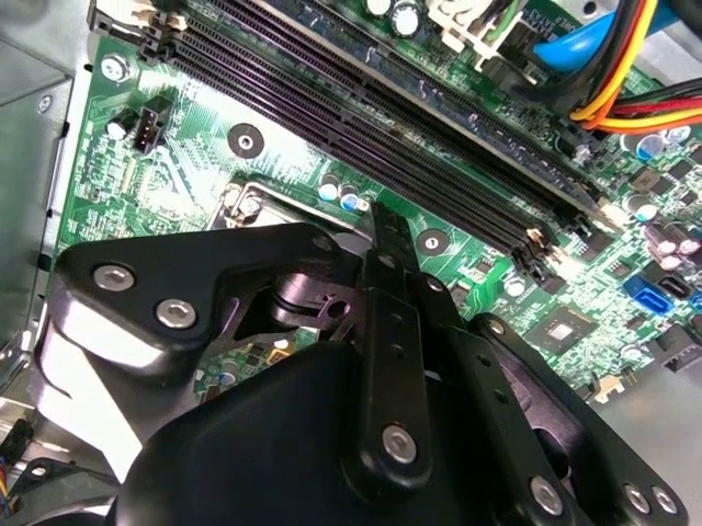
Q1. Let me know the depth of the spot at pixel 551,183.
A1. Approx. 11.1cm

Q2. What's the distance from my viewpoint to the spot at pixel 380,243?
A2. Approx. 13.3cm

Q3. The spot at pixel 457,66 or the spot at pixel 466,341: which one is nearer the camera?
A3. The spot at pixel 466,341

